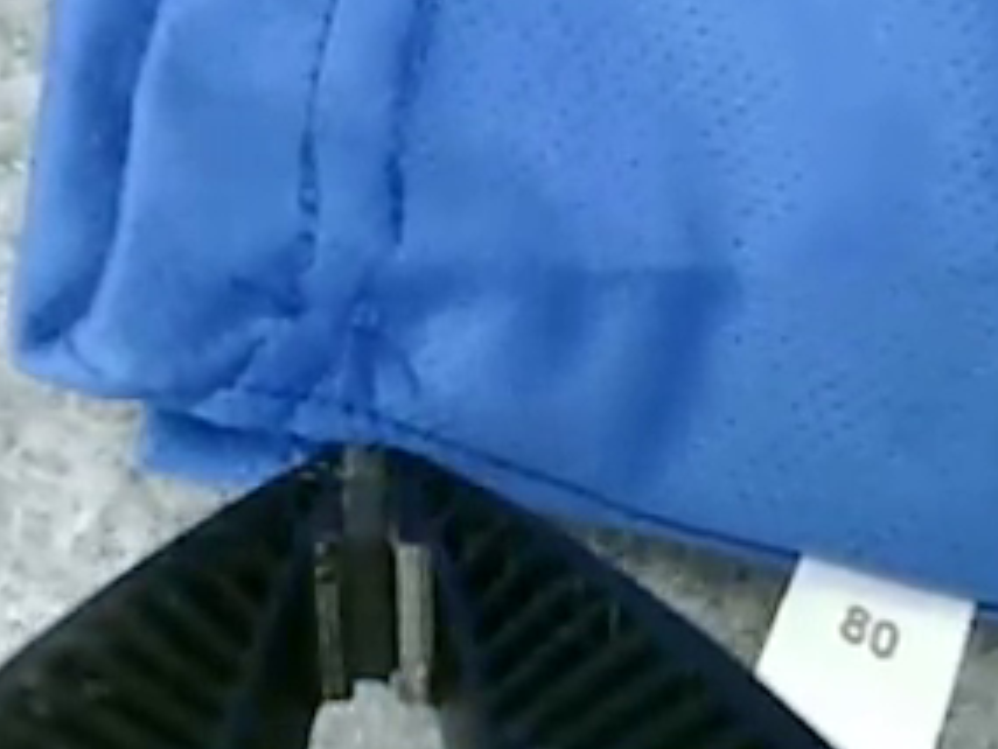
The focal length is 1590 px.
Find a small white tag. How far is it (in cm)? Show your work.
Pixel: (859, 652)
Endpoints: (763, 647), (946, 708)
Size in pixels = √((946 − 763)² + (708 − 647)²) = 193 px
Real size ≈ 1.7 cm
Depth = focal length × real size / size in pixels = 1590 × 1.7 / 193 = 14.0 cm
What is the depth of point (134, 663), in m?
0.102
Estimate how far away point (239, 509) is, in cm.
11.9
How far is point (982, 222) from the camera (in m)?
0.123
